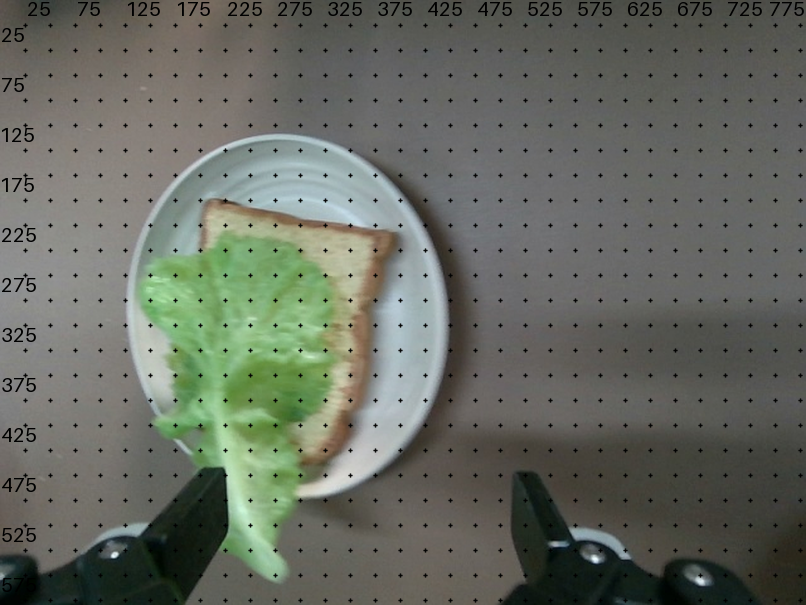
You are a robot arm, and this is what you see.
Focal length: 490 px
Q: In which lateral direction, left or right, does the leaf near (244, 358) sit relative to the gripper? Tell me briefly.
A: The leaf near (244, 358) is positioned to the gripper's left.
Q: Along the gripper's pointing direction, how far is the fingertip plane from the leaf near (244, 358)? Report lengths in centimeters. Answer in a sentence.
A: Depth-wise, along the approach, the leaf near (244, 358) lies in front of the fingers by 7.8 cm.
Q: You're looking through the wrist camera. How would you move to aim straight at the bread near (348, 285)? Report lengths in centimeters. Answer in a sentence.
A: Relative to where the gripper currently aims, the bread near (348, 285) lies 1.8 cm left and 5.9 cm up.
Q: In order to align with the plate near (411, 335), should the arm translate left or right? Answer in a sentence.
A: In the photo, the plate near (411, 335) is found to the right of the gripper.
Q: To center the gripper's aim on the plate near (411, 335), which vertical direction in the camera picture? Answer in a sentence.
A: Judging by the wrist camera, the tool tip reaches alignment with the plate near (411, 335) by moving up.
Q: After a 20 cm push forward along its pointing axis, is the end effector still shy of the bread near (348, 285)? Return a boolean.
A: False
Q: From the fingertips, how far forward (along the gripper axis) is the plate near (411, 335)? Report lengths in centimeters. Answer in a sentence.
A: To be level with the plate near (411, 335), the gripper must still advance 9.8 cm.
